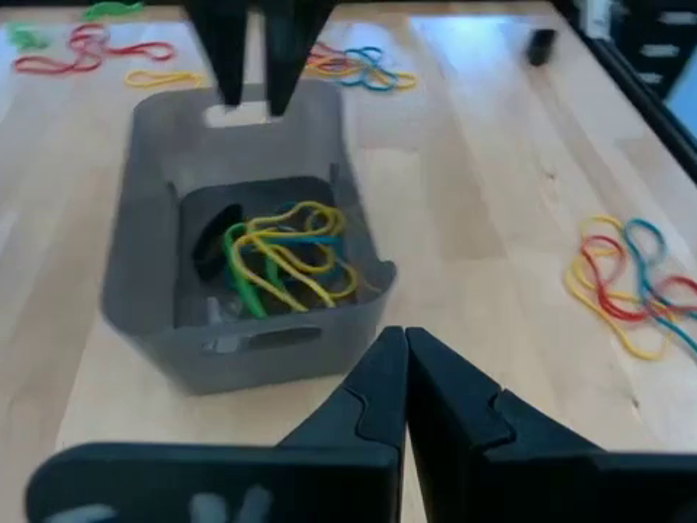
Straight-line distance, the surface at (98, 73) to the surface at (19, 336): 12.5 inches.
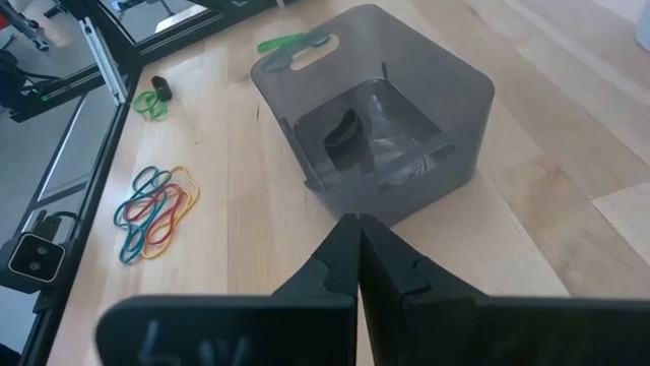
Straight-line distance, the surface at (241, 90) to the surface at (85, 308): 12.3 inches.
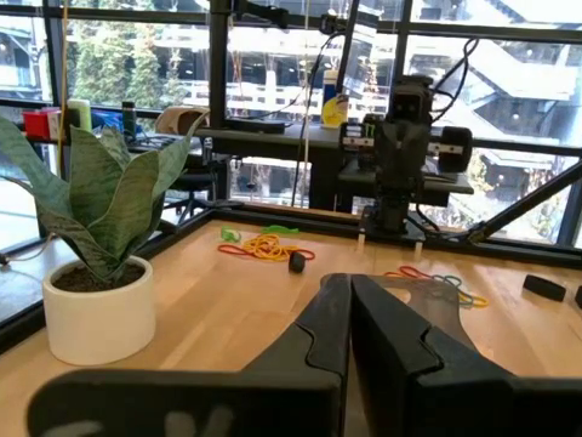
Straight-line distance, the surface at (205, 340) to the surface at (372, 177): 29.3 inches.
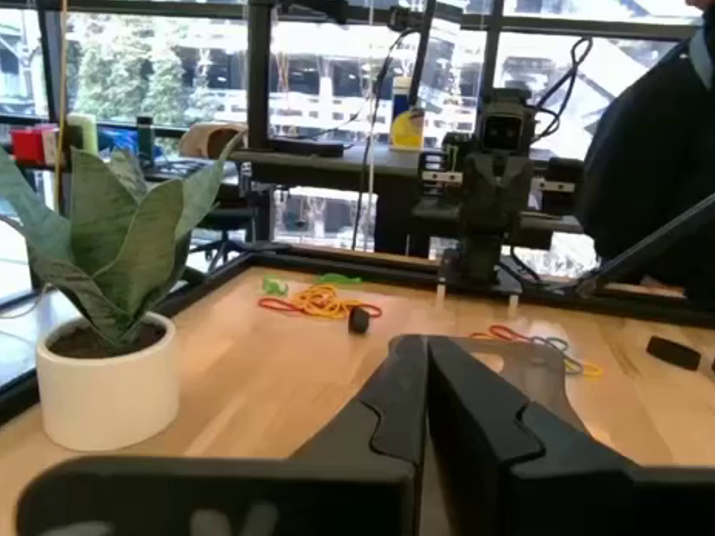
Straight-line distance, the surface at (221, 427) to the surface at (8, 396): 6.6 inches.
